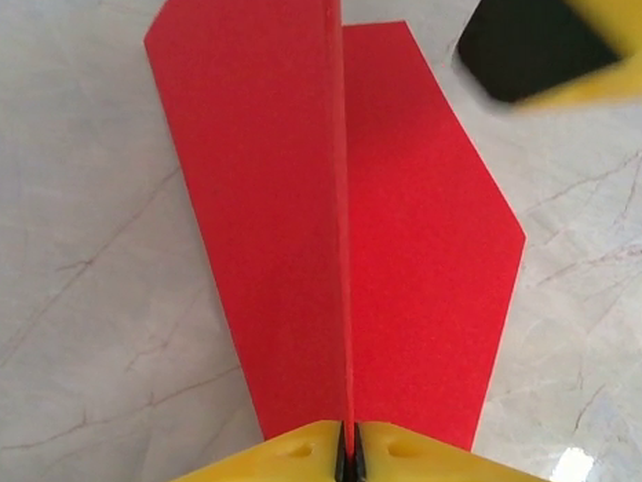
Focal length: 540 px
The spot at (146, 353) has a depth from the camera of thirteen centimetres.
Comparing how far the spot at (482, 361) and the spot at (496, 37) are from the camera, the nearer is the spot at (496, 37).
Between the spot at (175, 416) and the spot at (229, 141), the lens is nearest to the spot at (175, 416).
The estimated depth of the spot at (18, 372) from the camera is thirteen centimetres.
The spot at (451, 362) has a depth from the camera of fifteen centimetres.
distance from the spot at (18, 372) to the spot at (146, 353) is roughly three centimetres
